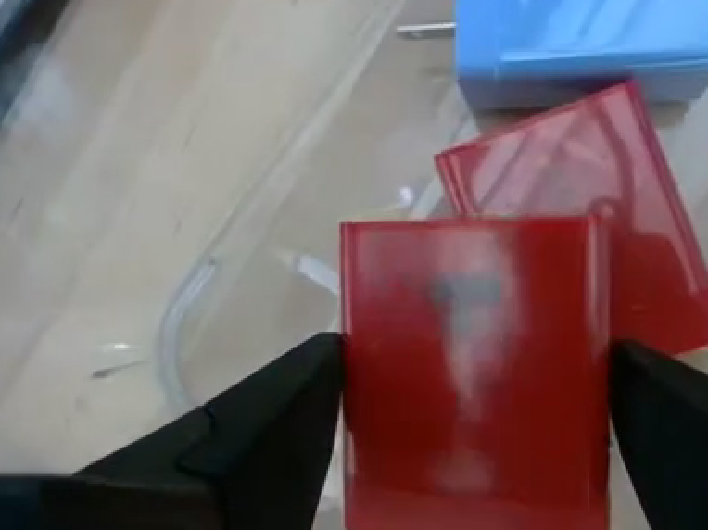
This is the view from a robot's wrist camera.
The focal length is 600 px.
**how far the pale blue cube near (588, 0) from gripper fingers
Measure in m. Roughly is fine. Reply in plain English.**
0.08 metres from the fingertips.

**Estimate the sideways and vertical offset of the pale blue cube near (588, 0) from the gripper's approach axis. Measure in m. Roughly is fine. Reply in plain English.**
Shift 0.03 metres right and 0.06 metres up.

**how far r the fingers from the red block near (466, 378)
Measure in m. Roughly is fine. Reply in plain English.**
The red block near (466, 378) is 0.01 metres away.

